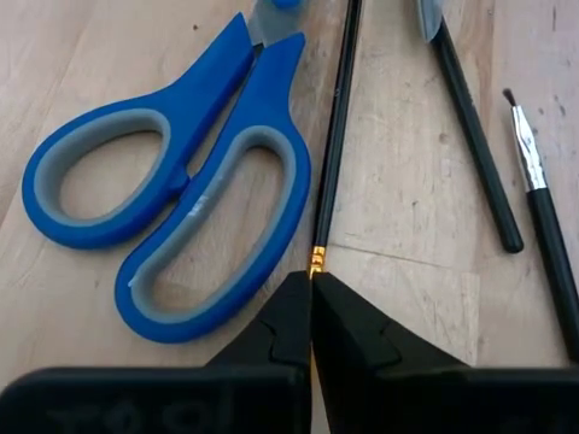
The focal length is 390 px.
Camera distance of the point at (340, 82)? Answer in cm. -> Its depth is about 11.5 cm.
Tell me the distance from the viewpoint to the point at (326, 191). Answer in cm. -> 10.6 cm from the camera.
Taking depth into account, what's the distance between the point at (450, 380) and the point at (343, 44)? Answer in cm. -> Straight line: 10.5 cm.
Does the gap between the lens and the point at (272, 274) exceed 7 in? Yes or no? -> no
